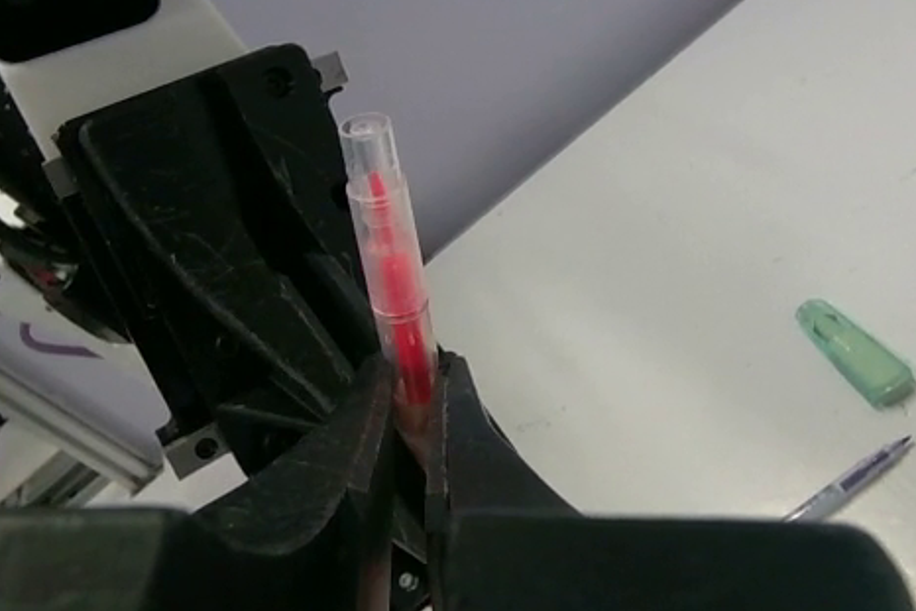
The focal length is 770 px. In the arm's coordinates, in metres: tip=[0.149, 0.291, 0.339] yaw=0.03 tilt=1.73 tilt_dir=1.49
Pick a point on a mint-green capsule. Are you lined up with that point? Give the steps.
Mint-green capsule: at (873, 370)
Spot straight below the gripper: below the image
Gap right in the image ≈ 0.085 m
Gap up in the image ≈ 0.198 m
Image right, in the arm's axes = (cos(yaw), sin(yaw)) = (cos(0.03), sin(0.03)) = (1.000, 0.030)
Image up, in the arm's axes = (-sin(yaw), cos(yaw)) = (-0.030, 1.000)
Move = gap right · image right + gap up · image up = 0.085 · (1.000, 0.030) + 0.198 · (-0.030, 1.000) = (0.079, 0.201) m
Target = tip + move = (0.149, 0.291) + (0.079, 0.201) = (0.228, 0.492) m
Distance to move = √(0.079² + 0.201²) = 0.216 m
Lined up (within 0.02 m)? 0.216 ≥ 0.02, so no
